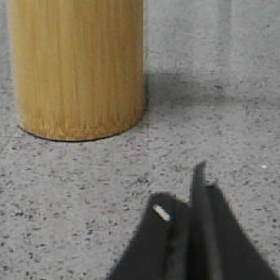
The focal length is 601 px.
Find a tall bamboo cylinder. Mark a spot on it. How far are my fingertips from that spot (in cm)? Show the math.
Where the fingertips would meet: pixel (191, 236), depth ≈ 11.7 cm
Tall bamboo cylinder: pixel (72, 17), depth ≈ 32.6 cm
Forward = object depth - fingertip depth = 32.6 - 11.7 = 20.9 cm
Right of the fingertips ≈ -5.9 cm
Down from the fingertips ≈ -6.1 cm
Distance = √(forward² + right² + down²) = √(20.9² + (-5.9)² + (-6.1)²) = 22.6 cm
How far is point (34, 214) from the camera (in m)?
0.287
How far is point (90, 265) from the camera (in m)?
0.254
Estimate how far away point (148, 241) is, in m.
0.092
